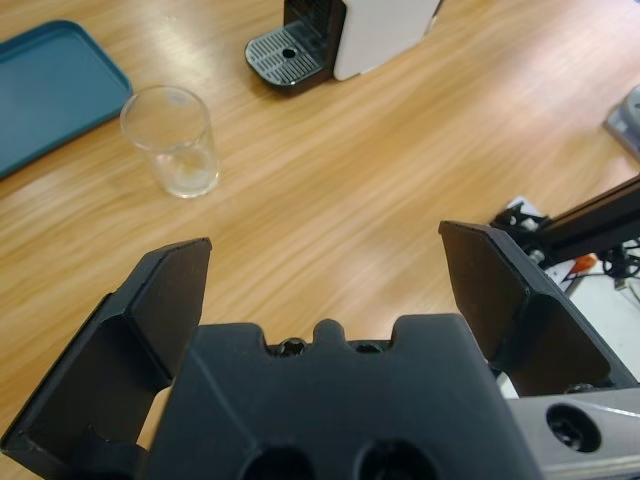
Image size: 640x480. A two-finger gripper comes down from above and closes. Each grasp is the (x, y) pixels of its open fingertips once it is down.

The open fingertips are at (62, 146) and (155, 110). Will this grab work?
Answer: No

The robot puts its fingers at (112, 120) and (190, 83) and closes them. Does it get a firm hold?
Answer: No

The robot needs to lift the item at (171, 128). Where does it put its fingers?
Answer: [[121, 146], [217, 118]]

